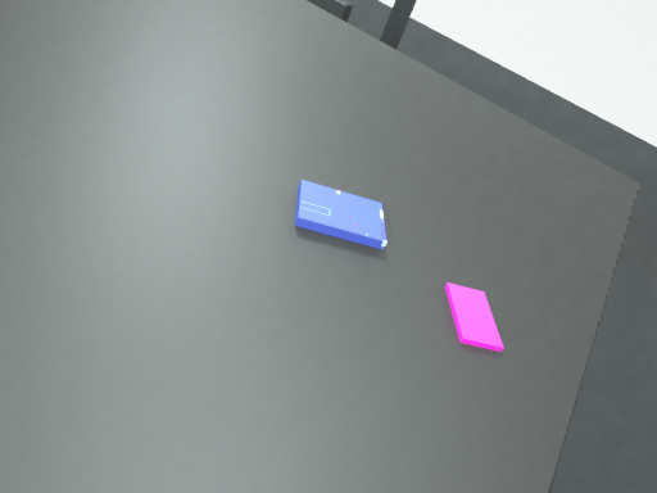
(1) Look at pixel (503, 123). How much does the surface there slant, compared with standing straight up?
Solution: about 90°
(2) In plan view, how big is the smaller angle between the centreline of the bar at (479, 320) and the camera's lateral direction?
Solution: about 89°
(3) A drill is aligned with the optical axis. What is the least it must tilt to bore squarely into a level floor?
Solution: about 55°
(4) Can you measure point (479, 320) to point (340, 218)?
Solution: about 0.139 m
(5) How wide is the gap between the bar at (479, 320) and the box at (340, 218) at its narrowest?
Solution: about 0.059 m
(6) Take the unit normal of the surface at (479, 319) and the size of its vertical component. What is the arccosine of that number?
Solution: about 0°
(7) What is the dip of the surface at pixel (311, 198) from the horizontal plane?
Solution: about 0°
